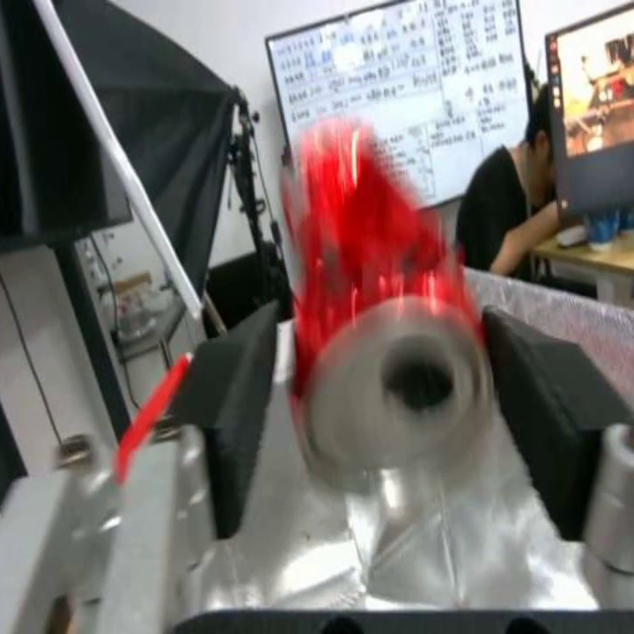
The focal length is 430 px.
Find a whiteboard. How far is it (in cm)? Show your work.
Location: (429, 71)
Edges: (282, 118), (526, 90)
Apparent size = √((526 − 282)² + (118 − 90)²) = 246 px
Actual size ≈ 141.8 cm
Distance = focal length × actual size ÷ apparent size = 430 × 141.8 ÷ 246 = 247.9 cm
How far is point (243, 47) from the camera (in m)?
2.248
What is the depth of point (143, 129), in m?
1.040
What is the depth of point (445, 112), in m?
2.408
